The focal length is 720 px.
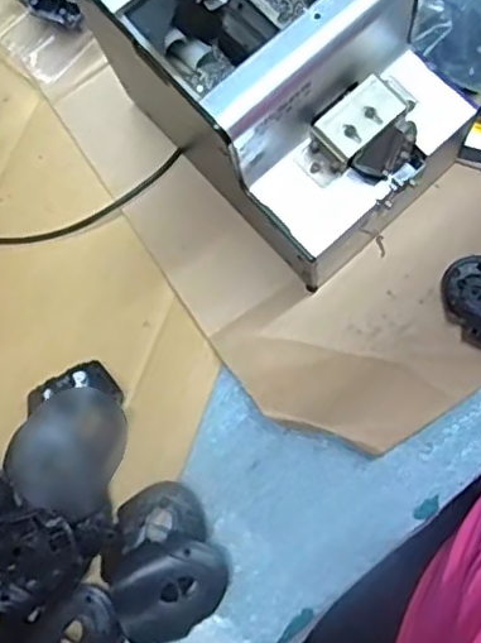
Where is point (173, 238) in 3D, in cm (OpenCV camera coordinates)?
(-4.1, -5.2, 45.5)

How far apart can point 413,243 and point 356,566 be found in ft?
0.632

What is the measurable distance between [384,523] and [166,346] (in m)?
0.164

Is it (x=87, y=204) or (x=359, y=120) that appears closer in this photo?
(x=359, y=120)

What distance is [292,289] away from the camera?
1.451ft

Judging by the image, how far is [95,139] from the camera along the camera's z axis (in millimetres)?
477

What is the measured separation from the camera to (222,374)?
1.445 ft

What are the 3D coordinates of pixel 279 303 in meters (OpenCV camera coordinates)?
(0.024, -0.011, 0.442)

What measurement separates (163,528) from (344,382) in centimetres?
13.2

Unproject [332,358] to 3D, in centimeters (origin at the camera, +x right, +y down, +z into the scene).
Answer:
(5.5, 2.1, 42.9)

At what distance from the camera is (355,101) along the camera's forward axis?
35.7 centimetres

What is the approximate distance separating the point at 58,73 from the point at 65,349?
7.38 inches

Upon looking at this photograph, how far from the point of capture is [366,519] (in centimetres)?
42.1

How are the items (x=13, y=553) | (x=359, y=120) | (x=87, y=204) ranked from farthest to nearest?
(x=87, y=204) > (x=13, y=553) > (x=359, y=120)

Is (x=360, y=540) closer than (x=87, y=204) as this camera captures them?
Yes

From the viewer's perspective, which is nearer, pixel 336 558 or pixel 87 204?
pixel 336 558

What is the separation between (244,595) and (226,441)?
0.276 ft

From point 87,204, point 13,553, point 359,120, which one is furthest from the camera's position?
point 87,204

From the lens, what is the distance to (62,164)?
47.9 centimetres

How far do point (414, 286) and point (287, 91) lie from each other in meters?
0.163

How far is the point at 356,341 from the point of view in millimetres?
432

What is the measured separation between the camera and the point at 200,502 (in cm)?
42.9

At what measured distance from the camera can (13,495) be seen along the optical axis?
42.1cm
